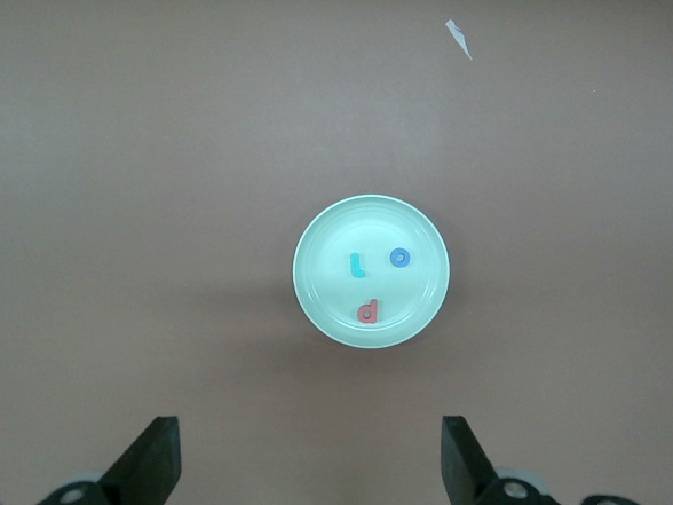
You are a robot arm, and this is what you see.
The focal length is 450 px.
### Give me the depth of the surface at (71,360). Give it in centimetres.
61 cm

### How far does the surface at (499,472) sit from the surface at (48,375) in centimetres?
65 cm

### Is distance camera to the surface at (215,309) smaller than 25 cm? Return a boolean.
false

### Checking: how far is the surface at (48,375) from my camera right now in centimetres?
62 cm

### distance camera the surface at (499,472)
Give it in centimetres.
62 cm

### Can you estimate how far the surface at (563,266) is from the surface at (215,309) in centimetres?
47 cm

